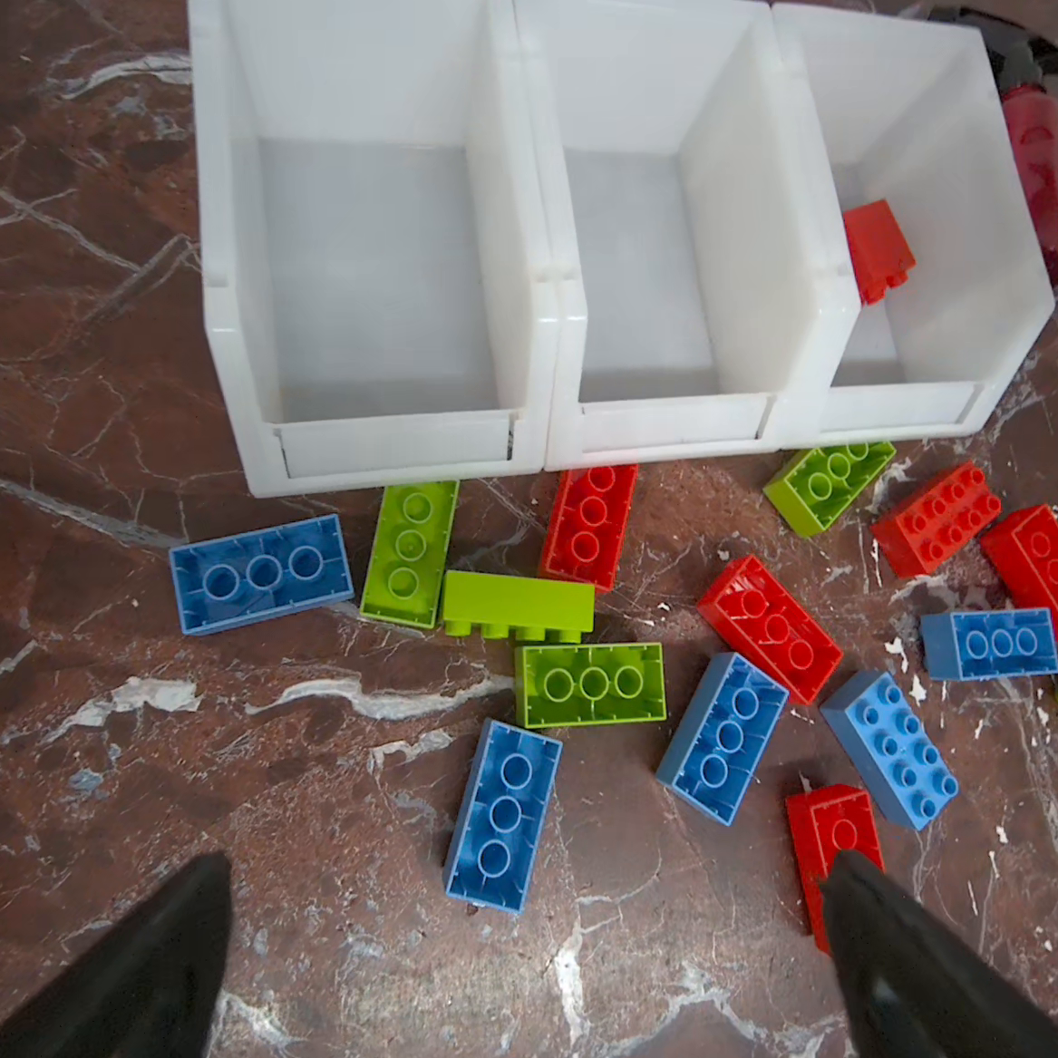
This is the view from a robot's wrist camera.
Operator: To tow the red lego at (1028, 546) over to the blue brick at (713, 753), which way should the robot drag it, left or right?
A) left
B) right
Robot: A) left
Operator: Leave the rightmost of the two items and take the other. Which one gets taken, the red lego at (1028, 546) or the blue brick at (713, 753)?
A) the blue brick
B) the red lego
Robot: A) the blue brick
